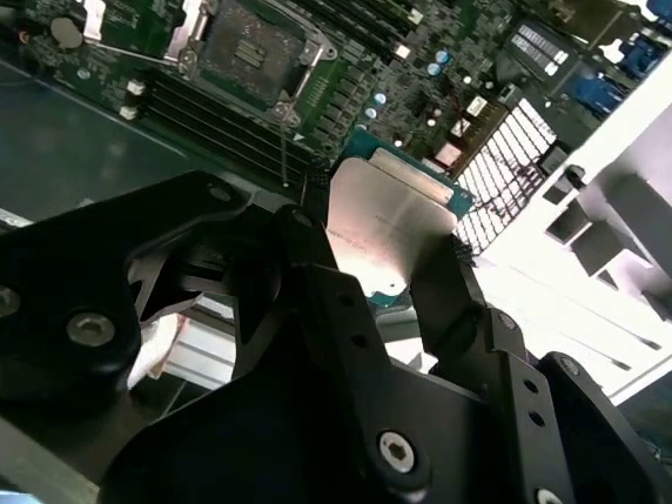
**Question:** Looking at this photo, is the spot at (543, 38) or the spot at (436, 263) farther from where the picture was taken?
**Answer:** The spot at (543, 38).

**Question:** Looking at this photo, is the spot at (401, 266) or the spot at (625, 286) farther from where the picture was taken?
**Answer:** The spot at (625, 286).

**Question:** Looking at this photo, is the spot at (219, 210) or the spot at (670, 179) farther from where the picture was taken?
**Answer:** The spot at (670, 179).

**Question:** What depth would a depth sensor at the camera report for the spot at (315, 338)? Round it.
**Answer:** 0.08 metres.

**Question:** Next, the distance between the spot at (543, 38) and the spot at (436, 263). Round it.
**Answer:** 0.18 metres.

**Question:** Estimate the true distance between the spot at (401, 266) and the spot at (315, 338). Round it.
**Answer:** 0.08 metres.

